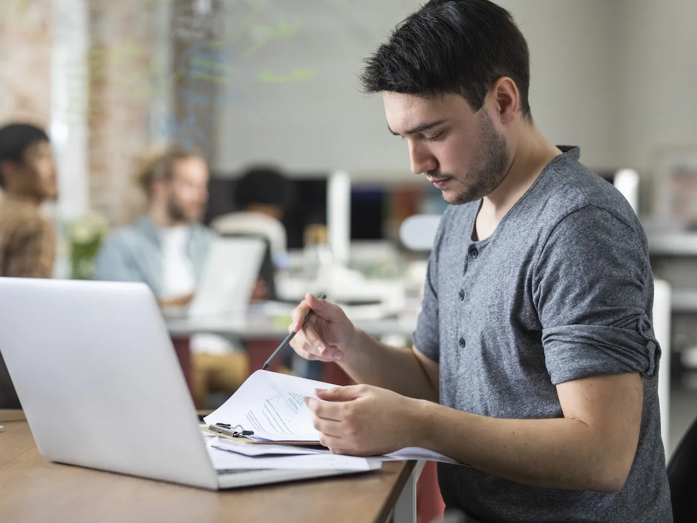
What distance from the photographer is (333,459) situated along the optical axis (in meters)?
0.91

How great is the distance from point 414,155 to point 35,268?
2.10m

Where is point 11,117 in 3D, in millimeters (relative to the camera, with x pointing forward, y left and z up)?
(3871, 1613, 687)

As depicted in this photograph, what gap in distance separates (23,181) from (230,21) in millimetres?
2141

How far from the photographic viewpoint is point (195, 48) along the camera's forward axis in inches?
183

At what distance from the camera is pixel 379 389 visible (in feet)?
3.02

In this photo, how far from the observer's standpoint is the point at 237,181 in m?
5.13

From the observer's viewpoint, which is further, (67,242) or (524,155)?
(67,242)

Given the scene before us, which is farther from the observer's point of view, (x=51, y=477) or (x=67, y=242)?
(x=67, y=242)

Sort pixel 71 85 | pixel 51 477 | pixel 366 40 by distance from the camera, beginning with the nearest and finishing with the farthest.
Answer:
pixel 51 477, pixel 71 85, pixel 366 40

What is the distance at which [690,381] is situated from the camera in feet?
17.4

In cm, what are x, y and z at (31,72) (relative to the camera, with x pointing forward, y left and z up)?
(403, 158, 94)

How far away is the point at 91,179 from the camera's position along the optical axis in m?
4.46

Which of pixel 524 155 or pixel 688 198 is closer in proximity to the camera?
pixel 524 155

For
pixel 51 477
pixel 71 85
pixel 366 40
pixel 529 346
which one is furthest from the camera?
pixel 366 40

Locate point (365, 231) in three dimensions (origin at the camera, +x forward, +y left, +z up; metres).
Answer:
(5.37, -0.11, 0.20)

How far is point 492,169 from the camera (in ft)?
3.77

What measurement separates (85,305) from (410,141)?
0.52 m

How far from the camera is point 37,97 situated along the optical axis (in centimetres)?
409

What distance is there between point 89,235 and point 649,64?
3.59 metres

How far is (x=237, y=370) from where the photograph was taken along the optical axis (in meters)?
3.63

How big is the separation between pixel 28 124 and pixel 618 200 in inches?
105

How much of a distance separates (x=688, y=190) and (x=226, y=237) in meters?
3.18
